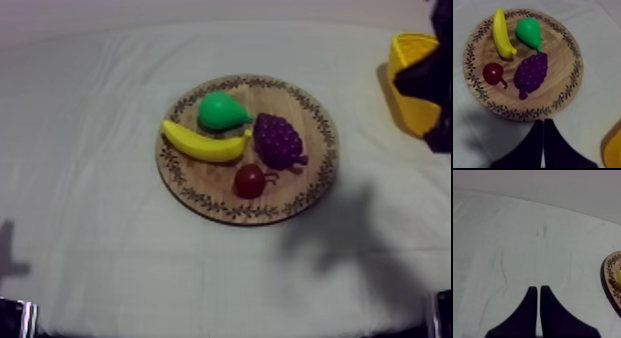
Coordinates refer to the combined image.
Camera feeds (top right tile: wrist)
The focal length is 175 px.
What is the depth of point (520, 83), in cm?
37.9
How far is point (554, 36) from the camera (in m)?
0.484
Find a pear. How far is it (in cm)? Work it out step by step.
Location: (528, 32)
Endpoints: (528, 17), (528, 46)
Apparent size = 46 - 17 = 29 px
Real size: about 7.5 cm
Depth = focal length * real size / apparent size = 175 * 7.5 / 29 = 45.3 cm
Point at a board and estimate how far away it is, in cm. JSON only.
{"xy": [561, 52], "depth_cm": 47.3}
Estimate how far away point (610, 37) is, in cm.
55.8
